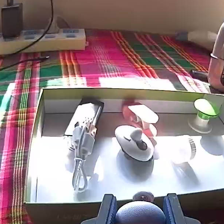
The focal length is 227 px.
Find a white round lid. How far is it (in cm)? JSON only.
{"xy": [134, 145], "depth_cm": 21.3}
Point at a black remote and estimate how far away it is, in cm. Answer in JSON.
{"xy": [85, 117], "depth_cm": 22.5}
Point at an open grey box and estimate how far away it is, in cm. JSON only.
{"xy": [52, 214], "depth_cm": 14.5}
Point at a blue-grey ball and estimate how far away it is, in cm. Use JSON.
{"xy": [140, 221], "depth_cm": 10.5}
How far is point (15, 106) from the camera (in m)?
0.254
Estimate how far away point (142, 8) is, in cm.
51.8
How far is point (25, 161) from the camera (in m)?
0.198
